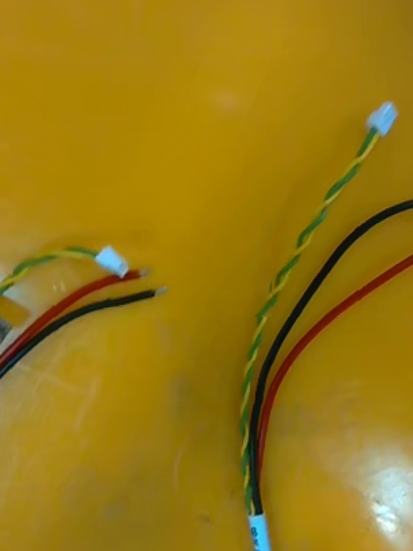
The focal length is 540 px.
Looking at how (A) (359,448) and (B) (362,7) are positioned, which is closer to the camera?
(B) (362,7)

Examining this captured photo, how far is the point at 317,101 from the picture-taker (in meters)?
0.109

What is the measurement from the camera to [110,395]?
0.412 feet

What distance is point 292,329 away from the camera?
0.122 metres

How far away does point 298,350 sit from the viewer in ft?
0.406

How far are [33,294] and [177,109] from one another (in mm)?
49

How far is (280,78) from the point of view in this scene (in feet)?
0.354

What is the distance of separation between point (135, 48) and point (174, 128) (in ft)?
0.053

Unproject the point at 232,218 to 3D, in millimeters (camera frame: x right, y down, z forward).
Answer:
(6, -12, 115)

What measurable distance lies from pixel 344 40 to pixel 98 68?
0.157 ft

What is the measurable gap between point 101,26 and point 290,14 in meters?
0.036

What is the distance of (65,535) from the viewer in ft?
0.447

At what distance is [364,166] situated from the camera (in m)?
0.113

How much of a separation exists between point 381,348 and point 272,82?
64mm

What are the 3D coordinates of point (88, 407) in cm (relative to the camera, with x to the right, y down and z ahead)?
(-2.8, 3.1, 12.7)

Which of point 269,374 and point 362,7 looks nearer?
point 362,7

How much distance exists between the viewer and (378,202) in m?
0.115

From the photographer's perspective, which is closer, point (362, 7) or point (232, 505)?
point (362, 7)

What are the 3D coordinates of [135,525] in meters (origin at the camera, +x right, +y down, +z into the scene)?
(-0.019, 0.065, 0.136)

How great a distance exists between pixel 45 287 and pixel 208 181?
42 millimetres

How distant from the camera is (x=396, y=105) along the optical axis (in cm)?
11.0
